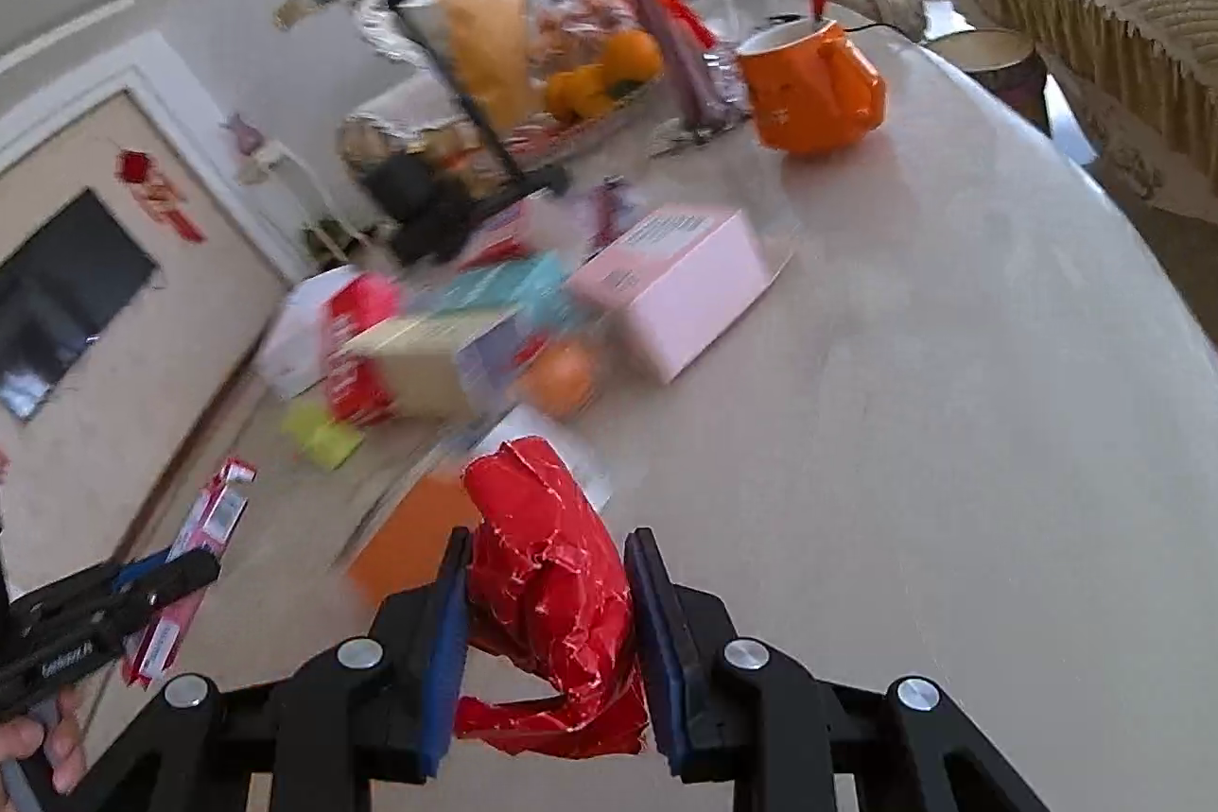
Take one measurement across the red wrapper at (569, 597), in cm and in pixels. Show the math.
Physical size: about 3.0 cm
Opposite edges: (469, 594), (631, 600)
Apparent size = sqrt((631 - 469)^2 + (600 - 594)^2) = 162 px
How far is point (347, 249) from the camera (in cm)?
349.8
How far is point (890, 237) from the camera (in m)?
0.245
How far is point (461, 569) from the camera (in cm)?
10.4
